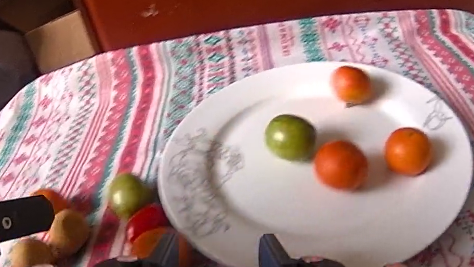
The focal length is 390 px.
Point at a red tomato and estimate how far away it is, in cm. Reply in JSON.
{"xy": [149, 217], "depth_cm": 22.8}
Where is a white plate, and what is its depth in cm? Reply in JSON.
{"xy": [224, 191], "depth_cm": 24.3}
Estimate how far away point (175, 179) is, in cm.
25.0
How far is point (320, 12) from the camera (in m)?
0.36
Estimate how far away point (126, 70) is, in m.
0.39
